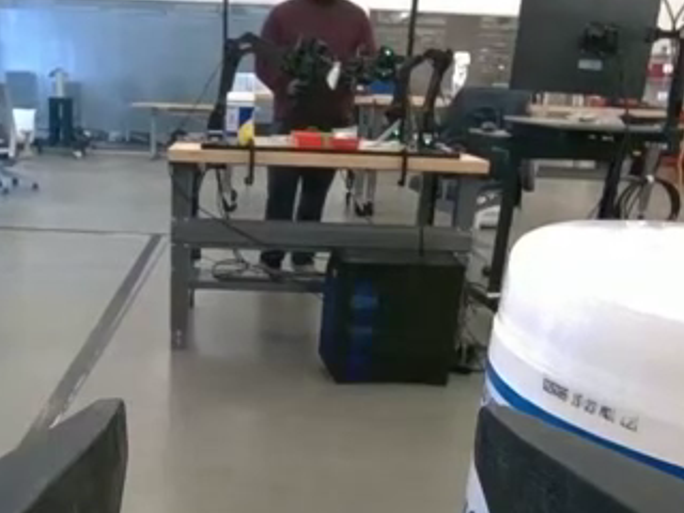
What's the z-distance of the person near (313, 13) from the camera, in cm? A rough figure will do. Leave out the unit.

308

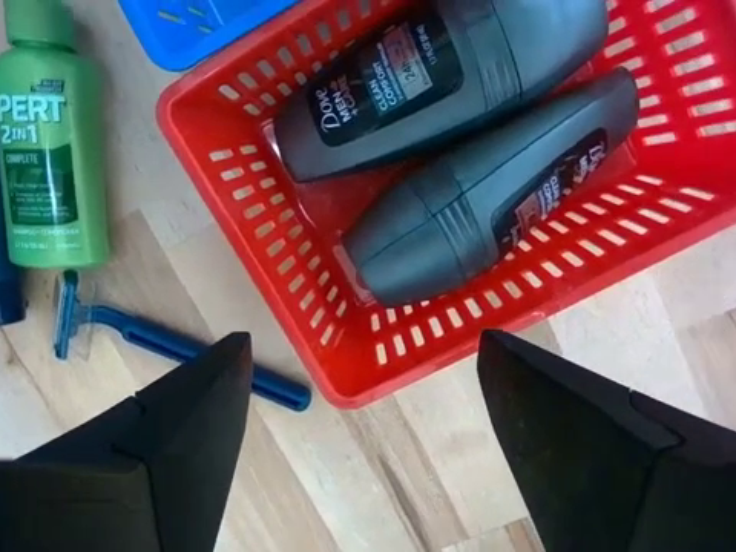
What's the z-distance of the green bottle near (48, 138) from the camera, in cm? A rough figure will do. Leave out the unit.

17

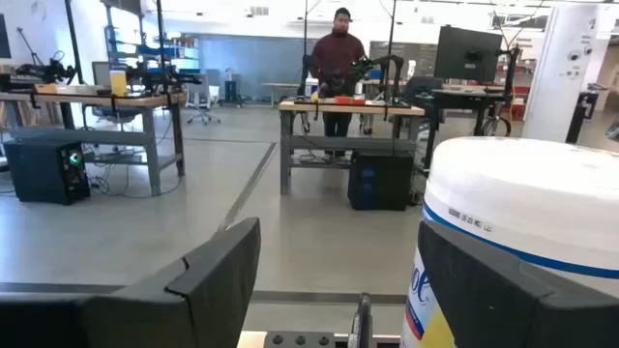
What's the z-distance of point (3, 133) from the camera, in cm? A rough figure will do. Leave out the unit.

269

